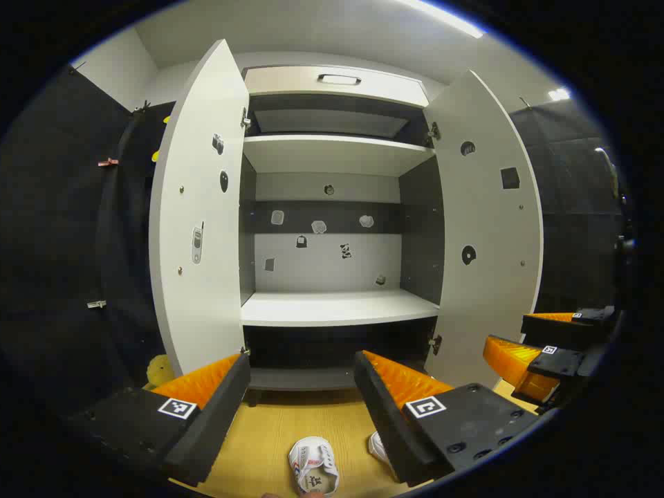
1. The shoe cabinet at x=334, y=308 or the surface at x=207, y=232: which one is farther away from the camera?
The shoe cabinet at x=334, y=308 is further.
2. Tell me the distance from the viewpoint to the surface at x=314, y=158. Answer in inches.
Around 22.6 in.
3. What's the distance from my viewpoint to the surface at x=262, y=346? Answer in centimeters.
It's about 57.5 cm away.
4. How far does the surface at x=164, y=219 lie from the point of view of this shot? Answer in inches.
6.4 in.
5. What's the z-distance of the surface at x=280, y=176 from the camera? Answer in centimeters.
I'd say 67.6 cm.
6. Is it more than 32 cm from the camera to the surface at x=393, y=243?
yes
